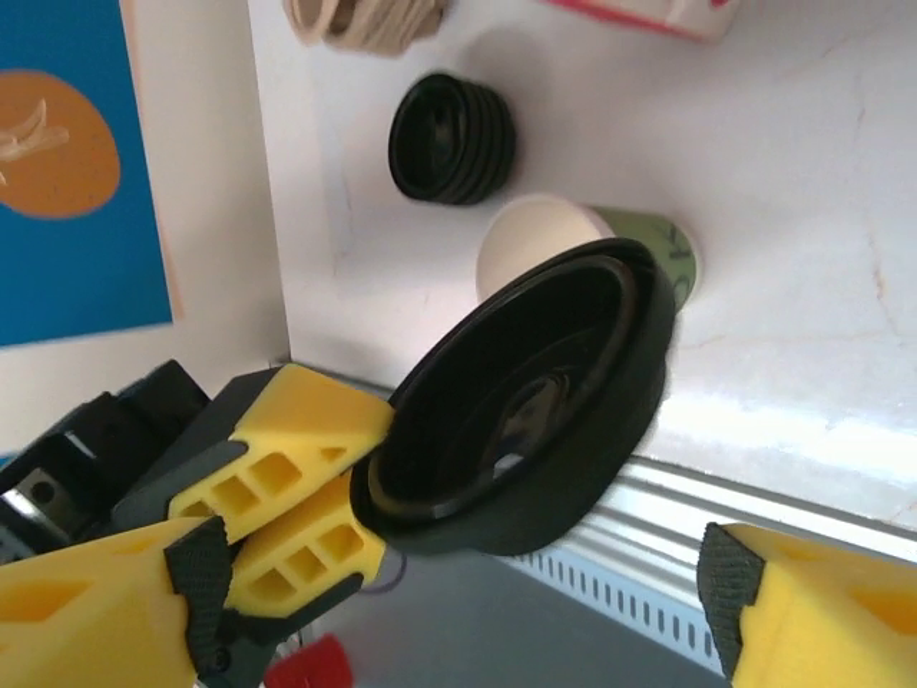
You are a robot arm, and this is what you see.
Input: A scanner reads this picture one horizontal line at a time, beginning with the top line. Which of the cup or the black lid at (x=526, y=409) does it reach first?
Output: the cup
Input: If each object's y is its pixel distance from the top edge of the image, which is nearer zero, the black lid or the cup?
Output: the cup
